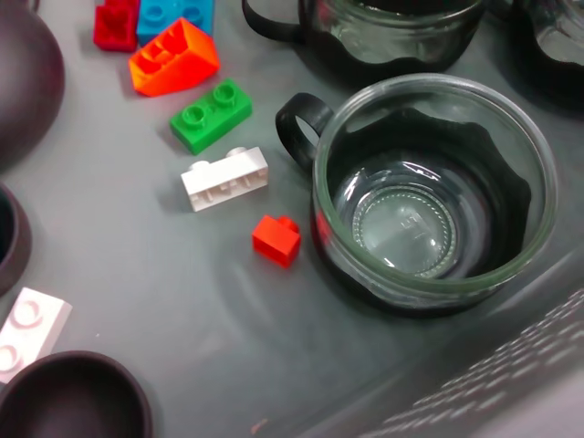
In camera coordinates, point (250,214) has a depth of 21.9 cm.
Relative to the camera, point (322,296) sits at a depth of 20.7 cm.
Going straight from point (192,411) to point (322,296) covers 6.1 cm.
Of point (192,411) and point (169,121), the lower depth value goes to point (192,411).
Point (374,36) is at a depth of 20.3 cm.
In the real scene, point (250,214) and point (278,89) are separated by 6.0 cm, point to point.
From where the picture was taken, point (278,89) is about 24.1 cm away.
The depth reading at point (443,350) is 19.9 cm.
